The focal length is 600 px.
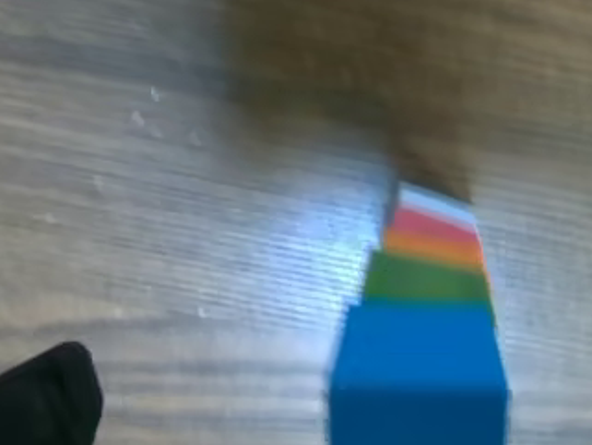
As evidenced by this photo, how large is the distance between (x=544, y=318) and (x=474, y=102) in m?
0.082

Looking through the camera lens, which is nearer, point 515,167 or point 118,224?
point 515,167

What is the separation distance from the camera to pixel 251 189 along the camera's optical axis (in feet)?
0.709

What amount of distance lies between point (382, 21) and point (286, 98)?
41mm

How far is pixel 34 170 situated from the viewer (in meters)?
0.230

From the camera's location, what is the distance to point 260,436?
0.801ft

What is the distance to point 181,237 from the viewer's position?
226 mm

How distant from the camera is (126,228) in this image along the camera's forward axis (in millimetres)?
229

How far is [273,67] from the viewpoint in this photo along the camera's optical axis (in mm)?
203

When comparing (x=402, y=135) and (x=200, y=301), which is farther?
(x=200, y=301)

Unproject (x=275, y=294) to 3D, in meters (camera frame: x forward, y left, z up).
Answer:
(0.226, 0.006, -0.026)

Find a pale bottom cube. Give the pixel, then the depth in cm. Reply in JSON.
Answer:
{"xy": [439, 204], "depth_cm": 19.9}

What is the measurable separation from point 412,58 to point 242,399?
0.470 ft

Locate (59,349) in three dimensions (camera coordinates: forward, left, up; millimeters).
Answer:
(99, 35, -19)

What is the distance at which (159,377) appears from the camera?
0.802ft

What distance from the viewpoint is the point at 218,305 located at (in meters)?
0.231

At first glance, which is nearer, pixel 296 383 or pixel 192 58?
pixel 192 58

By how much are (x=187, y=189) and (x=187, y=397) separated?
8.3cm
